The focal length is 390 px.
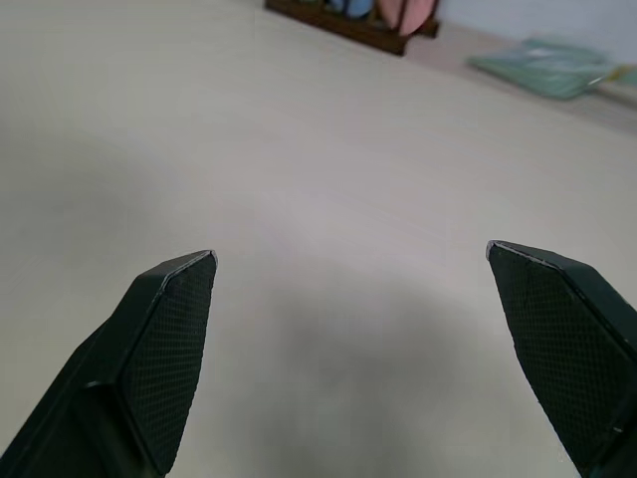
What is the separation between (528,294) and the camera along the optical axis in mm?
84

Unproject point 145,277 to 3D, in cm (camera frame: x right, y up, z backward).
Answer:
(-3.3, -0.8, -7.6)

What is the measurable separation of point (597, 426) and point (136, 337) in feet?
0.251

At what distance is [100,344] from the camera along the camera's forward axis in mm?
62

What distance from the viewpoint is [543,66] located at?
0.426 meters

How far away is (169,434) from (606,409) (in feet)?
0.241

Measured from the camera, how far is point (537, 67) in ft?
1.394

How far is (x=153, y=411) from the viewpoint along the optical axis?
65 mm

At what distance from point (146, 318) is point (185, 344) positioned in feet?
0.052

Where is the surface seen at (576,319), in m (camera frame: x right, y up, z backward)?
(0.047, -0.014, -0.069)

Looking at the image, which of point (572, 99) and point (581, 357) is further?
point (572, 99)

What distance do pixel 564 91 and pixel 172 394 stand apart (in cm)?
51.7

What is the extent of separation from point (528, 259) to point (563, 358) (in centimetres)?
2.2

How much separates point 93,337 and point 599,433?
0.085 m

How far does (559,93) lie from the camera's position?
433mm

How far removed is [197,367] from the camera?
8.6 cm

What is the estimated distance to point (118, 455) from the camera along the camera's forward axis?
0.197 ft

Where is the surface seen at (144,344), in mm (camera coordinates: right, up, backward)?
(-27, -17, -64)

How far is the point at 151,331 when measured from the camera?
6.6 cm

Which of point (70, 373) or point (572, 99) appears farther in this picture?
point (572, 99)
